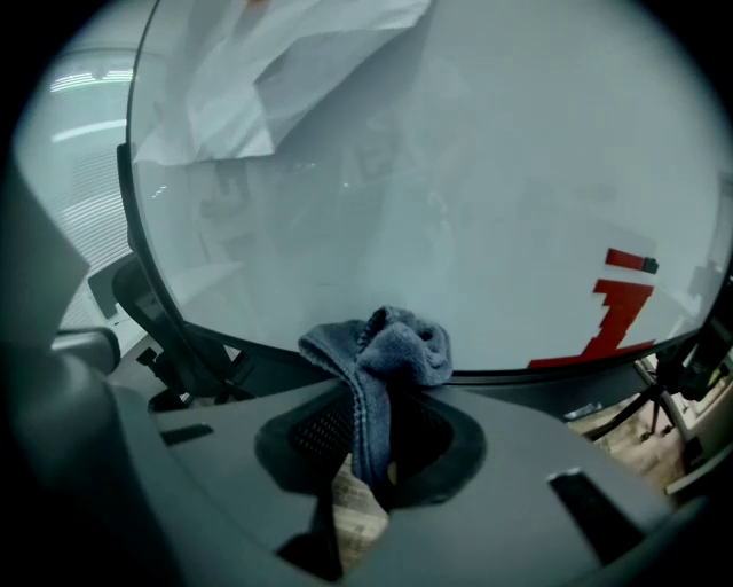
So how far away from us is the spot at pixel <258, 413> in this picture (millimetres)? Number only.
Answer: 53
In this picture, how far from the camera is the spot at pixel <221, 304> (millimetres)? Number only.
Answer: 148
Distance of the spot at pixel <450, 400> from the lens (millimetres)? Number only.
Answer: 72
So how much further back is the spot at pixel <312, 307> than the spot at pixel <420, 409>, then (millimetres)? Number only.
Answer: 51
Could you check which is nearer to the camera, the spot at pixel <215, 234> or the spot at pixel <346, 381>?
Answer: spot at pixel <346, 381>
